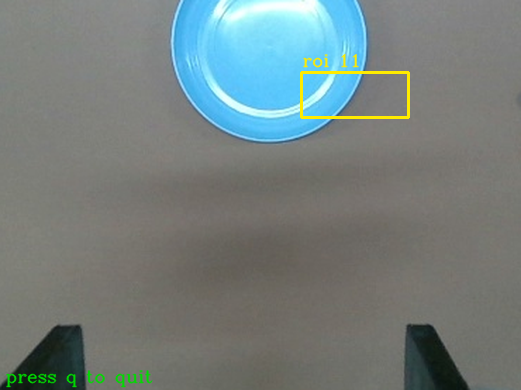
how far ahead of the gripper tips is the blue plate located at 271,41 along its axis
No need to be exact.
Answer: 418 millimetres.
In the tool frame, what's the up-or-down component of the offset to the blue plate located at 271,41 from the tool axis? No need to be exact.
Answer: Up: 118 millimetres.
